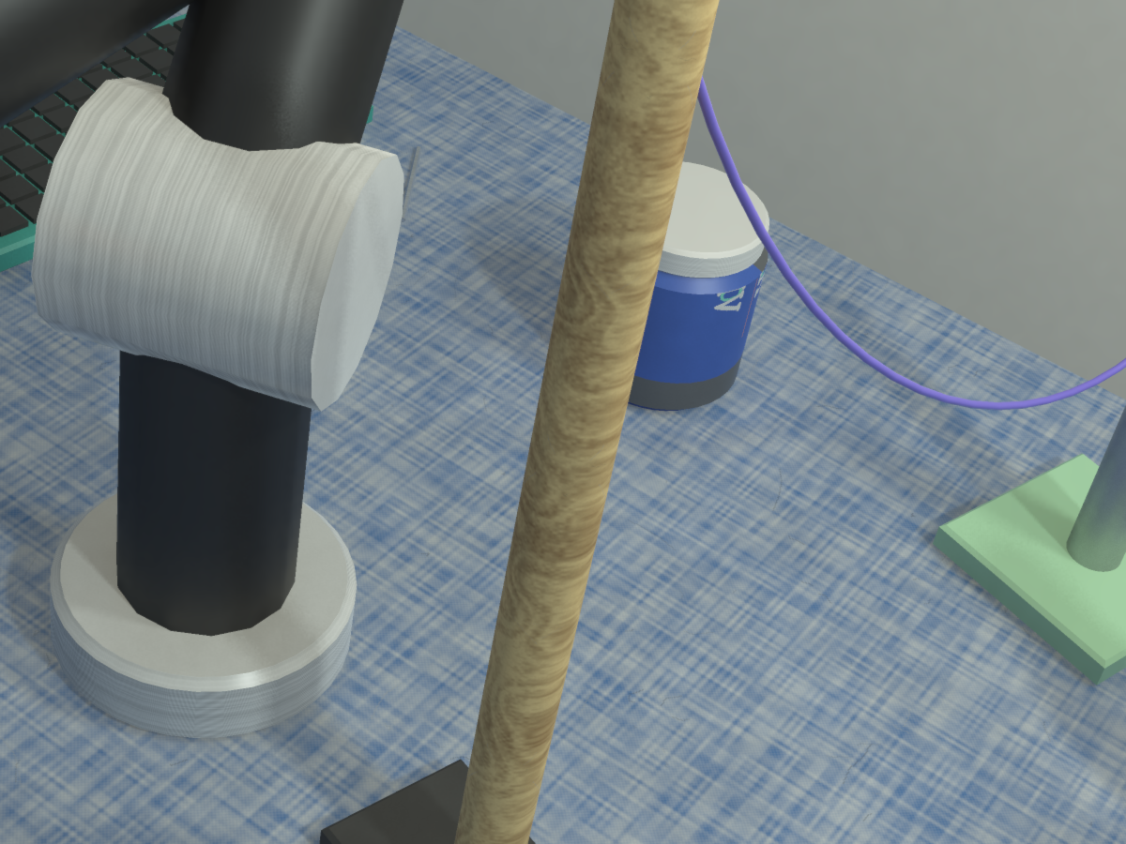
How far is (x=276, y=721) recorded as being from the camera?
32.32 inches

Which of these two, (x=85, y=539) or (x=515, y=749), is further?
(x=85, y=539)

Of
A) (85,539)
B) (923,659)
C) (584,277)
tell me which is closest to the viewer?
(584,277)

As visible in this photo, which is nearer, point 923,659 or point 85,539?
point 85,539

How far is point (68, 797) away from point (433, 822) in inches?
5.43

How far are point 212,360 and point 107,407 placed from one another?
0.856 feet

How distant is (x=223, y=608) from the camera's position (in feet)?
2.631

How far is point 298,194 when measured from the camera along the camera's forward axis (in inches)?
27.03

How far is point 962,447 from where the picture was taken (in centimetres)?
102.3

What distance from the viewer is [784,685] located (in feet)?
2.903

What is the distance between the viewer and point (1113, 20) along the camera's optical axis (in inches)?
49.45

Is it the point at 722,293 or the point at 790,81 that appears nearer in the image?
the point at 722,293

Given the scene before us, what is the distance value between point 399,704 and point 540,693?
7.21 inches

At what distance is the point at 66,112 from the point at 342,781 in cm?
44.9

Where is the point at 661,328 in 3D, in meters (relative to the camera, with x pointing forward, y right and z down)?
(0.969, 0.046, -0.043)

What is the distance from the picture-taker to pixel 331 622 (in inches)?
32.48

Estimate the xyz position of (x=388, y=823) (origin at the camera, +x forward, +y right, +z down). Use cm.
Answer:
(78.0, -6.5, 15.0)

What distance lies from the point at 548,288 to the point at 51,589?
1.126 feet

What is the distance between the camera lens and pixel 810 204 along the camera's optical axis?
57.20 inches

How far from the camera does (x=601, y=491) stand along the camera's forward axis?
2.035 feet

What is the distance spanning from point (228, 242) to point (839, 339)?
0.202 m

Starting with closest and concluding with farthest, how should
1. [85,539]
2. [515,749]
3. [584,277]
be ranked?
[584,277], [515,749], [85,539]

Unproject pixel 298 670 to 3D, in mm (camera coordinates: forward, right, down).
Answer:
(809, -103, 96)
